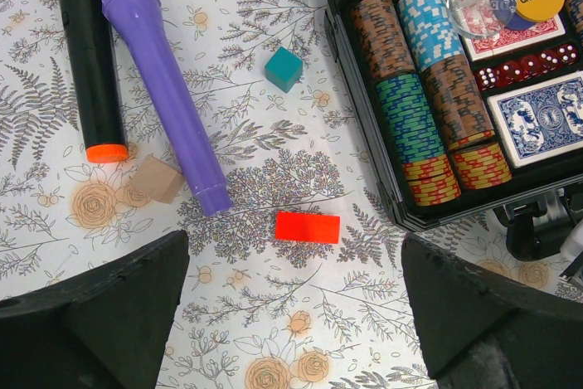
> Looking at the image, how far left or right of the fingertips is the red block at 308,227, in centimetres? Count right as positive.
1.2
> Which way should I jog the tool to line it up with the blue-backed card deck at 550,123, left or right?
right
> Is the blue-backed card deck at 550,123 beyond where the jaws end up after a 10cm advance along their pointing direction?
Yes
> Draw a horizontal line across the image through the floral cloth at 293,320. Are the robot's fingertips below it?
No
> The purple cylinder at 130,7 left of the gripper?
Yes
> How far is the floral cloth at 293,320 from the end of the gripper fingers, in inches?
7.5
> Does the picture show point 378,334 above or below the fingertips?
Below
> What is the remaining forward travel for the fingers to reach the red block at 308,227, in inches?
3.7
